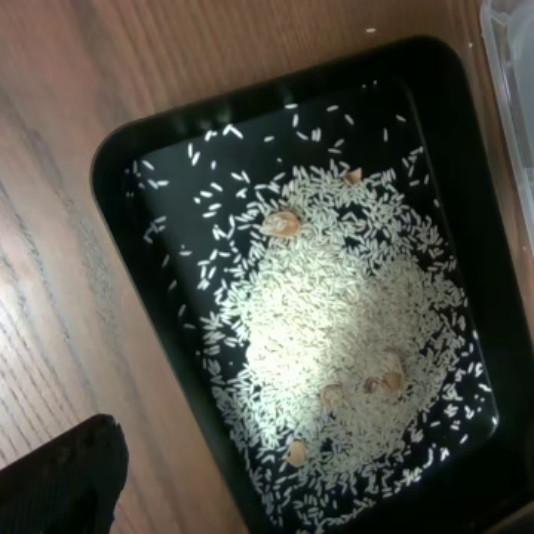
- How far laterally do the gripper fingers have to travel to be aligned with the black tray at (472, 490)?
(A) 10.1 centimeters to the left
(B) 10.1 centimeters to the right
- B
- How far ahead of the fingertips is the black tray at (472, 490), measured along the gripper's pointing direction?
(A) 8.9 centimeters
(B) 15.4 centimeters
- B
